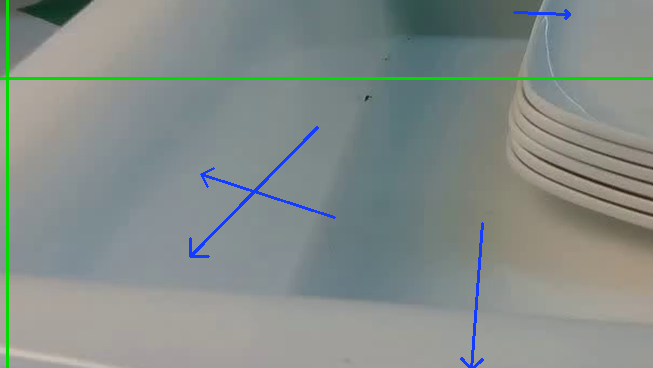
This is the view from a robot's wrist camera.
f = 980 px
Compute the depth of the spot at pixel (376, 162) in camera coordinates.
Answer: 482 mm
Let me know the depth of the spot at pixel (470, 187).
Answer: 455 mm
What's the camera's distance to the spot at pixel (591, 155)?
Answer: 383 mm
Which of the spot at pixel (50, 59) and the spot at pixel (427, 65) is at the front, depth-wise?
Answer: the spot at pixel (50, 59)
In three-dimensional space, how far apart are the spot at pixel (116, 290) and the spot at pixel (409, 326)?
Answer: 52 mm
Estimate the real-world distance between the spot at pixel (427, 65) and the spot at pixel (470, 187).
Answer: 137 mm
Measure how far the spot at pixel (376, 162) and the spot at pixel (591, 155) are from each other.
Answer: 128 mm
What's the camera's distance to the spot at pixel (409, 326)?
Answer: 153 mm
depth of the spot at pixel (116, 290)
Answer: 171 mm
